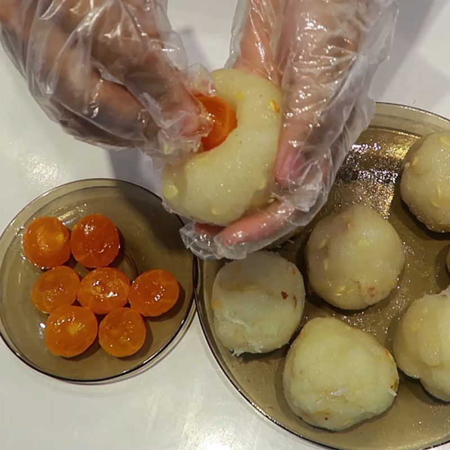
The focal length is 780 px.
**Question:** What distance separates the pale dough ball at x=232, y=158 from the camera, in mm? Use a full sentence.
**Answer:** In camera coordinates, the pale dough ball at x=232, y=158 has a depth of 376 mm.

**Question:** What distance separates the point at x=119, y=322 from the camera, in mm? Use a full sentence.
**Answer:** In camera coordinates, the point at x=119, y=322 has a depth of 462 mm.

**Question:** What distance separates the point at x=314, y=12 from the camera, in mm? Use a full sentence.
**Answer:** In camera coordinates, the point at x=314, y=12 has a depth of 398 mm.

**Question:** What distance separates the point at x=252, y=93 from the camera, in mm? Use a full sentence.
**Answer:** In camera coordinates, the point at x=252, y=93 has a depth of 385 mm.

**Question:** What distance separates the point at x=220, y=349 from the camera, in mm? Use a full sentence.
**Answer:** In camera coordinates, the point at x=220, y=349 has a depth of 462 mm.

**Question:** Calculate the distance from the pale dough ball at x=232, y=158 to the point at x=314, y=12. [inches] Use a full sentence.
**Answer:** The direct distance between the pale dough ball at x=232, y=158 and the point at x=314, y=12 works out to 3.5 in.

